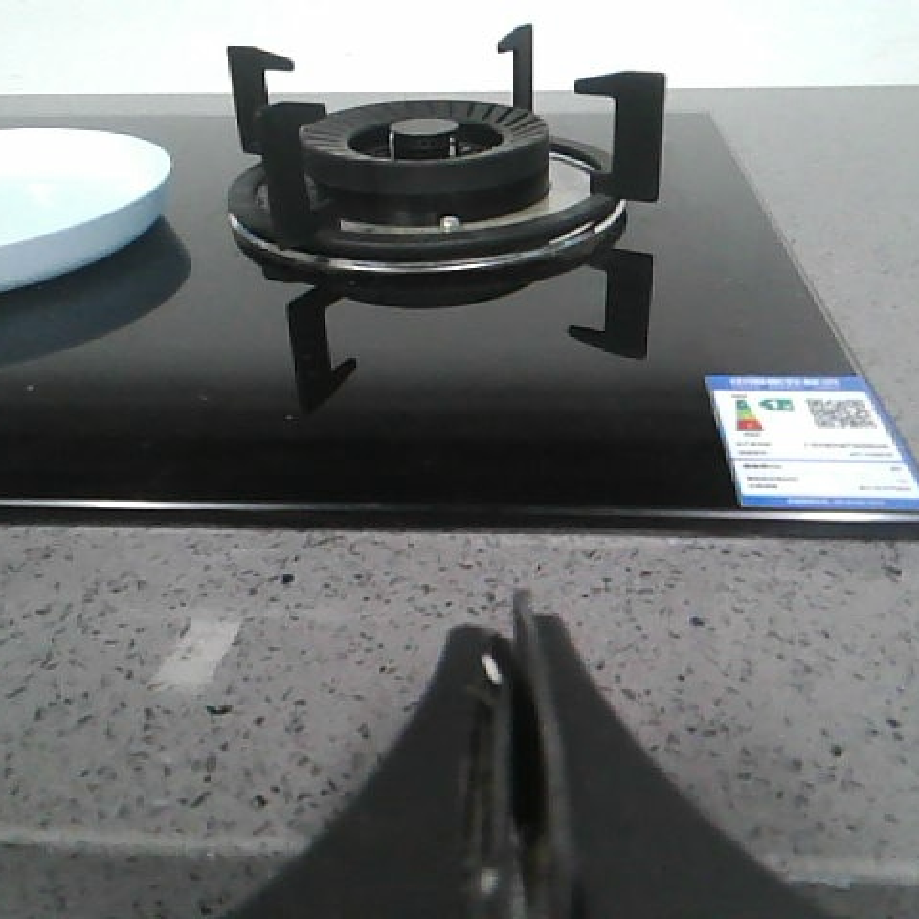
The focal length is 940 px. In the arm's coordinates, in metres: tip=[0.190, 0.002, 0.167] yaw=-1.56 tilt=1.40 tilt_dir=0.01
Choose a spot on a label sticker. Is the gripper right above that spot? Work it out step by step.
Label sticker: pixel (814, 447)
Where the gripper would land: below the picture
Error right in the picture ~ 0.079 m
Error up in the picture ~ 0.128 m
Picture right, in the arm's axes = (cos(yaw), sin(yaw)) = (cos(-1.56), sin(-1.56)) = (0.011, -1.000)
Picture up, in the arm's axes = (-sin(yaw), cos(yaw)) = (1.000, 0.011)
Move = error right * picture right + error up * picture up = 0.079 * (0.011, -1.000) + 0.128 * (1.000, 0.011) = (0.129, -0.078) m
Goal = tip + move = (0.190, 0.002) + (0.129, -0.078) = (0.319, -0.076) m
Length of the move = sqrt(0.129**2 + (-0.078)**2) = 0.151 m
Lined up (within 0.02 m)? 0.151 >= 0.02, so no
